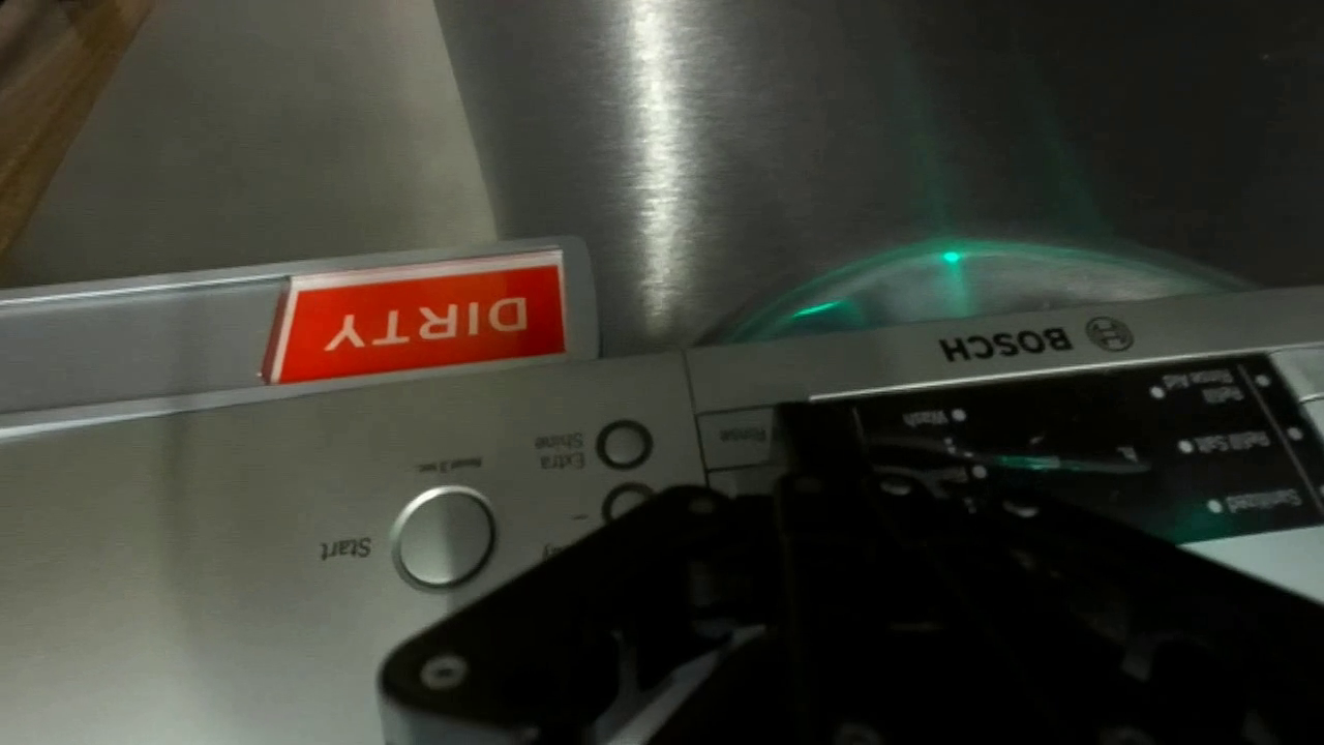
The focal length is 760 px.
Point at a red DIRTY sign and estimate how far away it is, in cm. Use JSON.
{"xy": [418, 323], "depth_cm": 21.2}
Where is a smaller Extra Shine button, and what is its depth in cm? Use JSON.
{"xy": [623, 446], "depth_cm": 17.8}
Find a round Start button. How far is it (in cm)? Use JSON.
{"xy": [444, 538], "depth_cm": 16.7}
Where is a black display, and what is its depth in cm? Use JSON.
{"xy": [1086, 446], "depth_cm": 18.1}
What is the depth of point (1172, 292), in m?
0.232
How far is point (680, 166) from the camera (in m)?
0.266
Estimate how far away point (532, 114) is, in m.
0.284
